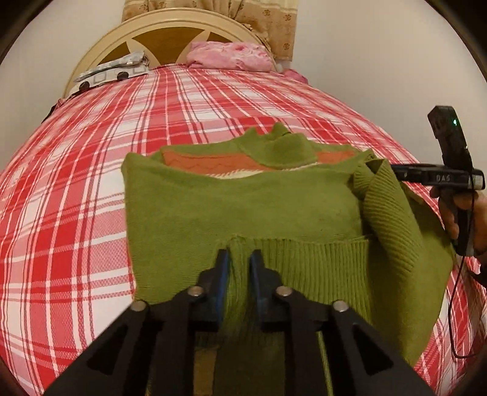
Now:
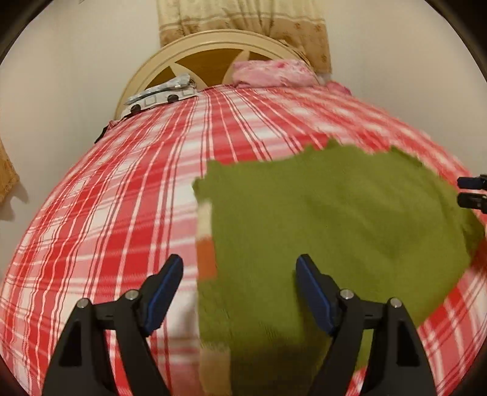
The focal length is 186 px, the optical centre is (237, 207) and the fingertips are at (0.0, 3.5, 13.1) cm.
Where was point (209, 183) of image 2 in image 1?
[136, 169]
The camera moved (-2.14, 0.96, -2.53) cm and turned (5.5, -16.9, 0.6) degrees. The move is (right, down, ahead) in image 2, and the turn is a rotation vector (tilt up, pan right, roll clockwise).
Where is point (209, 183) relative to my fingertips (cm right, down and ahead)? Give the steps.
In image 1: (136, 169)
Lens distortion: too large to triangulate
Depth ≈ 20.0 cm
Right of the camera = (x − centre x) × depth / focal length = (209 − 237) × 20.0 / 186 = -3.0 cm
Down from the camera = (y − centre y) × depth / focal length = (183 − 207) × 20.0 / 186 = -2.6 cm
From the fingertips = (right, down, depth) − fingertips = (-3.0, -2.6, 20.0) − (0.0, 3.5, 13.1) = (-3.0, -6.1, 6.9) cm
Between the fingers? no
